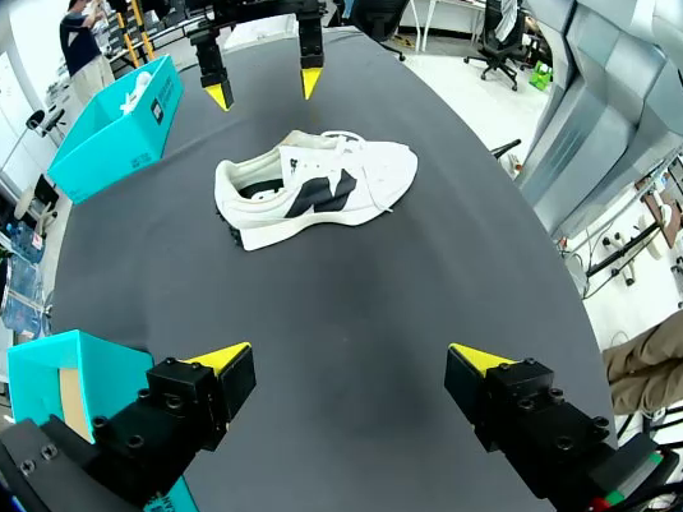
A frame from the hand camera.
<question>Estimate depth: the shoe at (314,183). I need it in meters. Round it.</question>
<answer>0.31 meters</answer>
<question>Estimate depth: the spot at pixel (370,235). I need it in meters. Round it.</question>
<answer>0.37 meters</answer>
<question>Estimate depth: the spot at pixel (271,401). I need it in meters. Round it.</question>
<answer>0.27 meters</answer>
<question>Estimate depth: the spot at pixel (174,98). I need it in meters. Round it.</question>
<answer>0.54 meters</answer>
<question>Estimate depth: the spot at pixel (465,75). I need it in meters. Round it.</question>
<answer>2.06 meters</answer>
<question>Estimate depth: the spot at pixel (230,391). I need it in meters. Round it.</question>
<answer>0.08 meters</answer>
